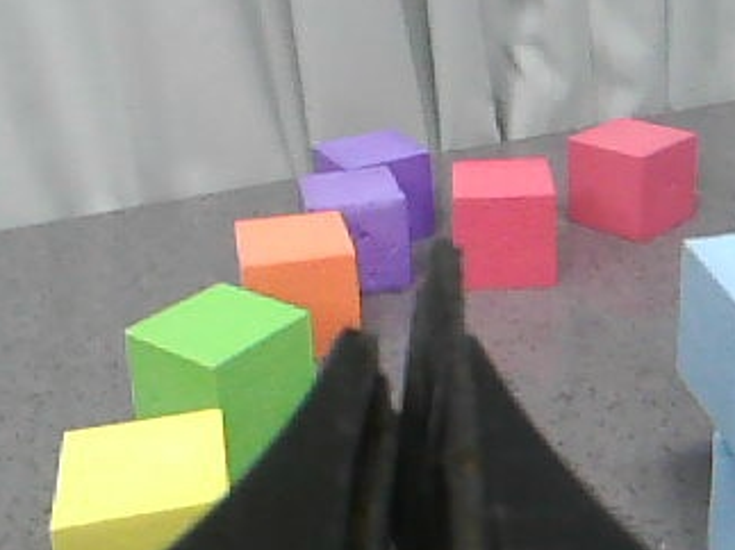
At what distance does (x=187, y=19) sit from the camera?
0.791 meters

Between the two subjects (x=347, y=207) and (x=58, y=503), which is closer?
(x=58, y=503)

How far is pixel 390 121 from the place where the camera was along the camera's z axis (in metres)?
0.866

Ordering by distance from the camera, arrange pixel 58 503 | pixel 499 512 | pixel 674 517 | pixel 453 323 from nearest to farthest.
pixel 499 512
pixel 453 323
pixel 58 503
pixel 674 517

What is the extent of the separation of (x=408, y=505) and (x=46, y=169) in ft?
2.426

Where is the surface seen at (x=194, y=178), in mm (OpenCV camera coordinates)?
(-130, -73, 840)

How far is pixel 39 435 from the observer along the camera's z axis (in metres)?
0.563

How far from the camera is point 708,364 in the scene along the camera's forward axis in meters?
0.415

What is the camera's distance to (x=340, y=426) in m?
0.099

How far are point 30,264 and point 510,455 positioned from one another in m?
0.694

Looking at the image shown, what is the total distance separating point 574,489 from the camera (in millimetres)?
88

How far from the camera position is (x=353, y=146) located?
0.734 metres

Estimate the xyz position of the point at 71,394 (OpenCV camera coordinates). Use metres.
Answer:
(-0.152, 0.060, 0.593)

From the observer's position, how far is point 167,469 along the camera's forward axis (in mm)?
418

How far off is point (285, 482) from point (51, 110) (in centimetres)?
74.5

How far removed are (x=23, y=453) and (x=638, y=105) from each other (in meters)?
0.600

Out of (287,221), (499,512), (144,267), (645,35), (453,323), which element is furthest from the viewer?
(645,35)

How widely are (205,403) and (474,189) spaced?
0.228 meters

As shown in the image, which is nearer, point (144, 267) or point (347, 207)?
point (347, 207)

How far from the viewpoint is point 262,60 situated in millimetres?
823

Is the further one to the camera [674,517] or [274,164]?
[274,164]

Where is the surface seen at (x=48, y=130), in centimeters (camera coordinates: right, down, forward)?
(-22.5, -10.3, 79.5)

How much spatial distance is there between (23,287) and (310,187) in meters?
0.196
